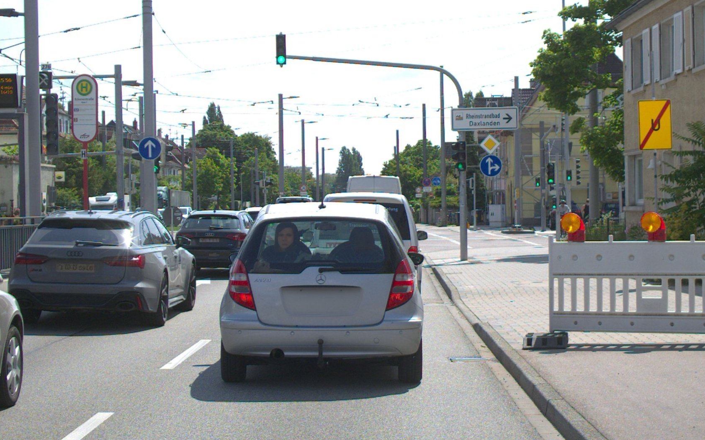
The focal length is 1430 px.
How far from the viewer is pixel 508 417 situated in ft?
34.7

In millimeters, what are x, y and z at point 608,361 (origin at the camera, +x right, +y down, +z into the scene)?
(2380, 1308, 13339)

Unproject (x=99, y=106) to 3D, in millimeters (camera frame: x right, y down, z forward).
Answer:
(-5188, -2310, 29361)

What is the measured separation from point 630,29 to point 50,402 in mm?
28622

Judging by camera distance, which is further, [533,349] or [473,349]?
[473,349]

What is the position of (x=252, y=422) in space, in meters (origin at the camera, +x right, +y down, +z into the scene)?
(-0.72, 1.44, 10.27)

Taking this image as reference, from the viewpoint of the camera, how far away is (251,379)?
12.2m

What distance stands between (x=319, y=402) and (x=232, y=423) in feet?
4.23

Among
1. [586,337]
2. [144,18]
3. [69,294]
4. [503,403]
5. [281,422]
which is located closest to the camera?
[281,422]

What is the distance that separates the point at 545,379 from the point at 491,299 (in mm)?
11686

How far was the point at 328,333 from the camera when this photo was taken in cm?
1176

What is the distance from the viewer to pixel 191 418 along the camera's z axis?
412 inches

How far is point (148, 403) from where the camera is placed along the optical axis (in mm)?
11349

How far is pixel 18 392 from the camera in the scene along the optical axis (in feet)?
34.8

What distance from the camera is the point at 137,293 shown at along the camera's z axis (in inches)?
680

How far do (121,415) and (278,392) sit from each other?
1.77 m

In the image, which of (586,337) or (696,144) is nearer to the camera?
(586,337)

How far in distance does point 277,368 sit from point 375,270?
1199 millimetres

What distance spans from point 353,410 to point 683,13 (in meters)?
23.4

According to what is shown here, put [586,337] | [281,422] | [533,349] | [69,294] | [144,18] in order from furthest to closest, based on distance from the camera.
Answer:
[144,18] > [69,294] > [586,337] > [533,349] > [281,422]

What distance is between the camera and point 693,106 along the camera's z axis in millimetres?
31563

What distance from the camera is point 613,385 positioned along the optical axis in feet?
38.0

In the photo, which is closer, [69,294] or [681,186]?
[69,294]
